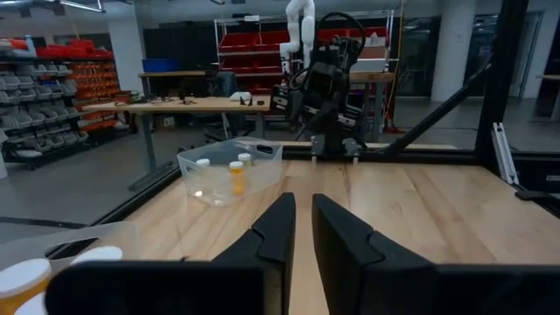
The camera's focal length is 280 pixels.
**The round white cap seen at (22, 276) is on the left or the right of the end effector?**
left

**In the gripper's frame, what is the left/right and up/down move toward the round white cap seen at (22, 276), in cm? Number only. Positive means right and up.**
-24.5, -12.9

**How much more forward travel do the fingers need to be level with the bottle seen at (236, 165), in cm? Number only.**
41.4

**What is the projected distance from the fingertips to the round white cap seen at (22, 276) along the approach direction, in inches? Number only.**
4.1

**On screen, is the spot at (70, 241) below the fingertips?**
yes

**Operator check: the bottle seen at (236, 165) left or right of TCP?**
left

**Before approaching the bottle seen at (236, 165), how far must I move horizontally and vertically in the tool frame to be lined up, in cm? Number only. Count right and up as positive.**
-9.9, -14.1

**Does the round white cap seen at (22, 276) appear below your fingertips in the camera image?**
yes

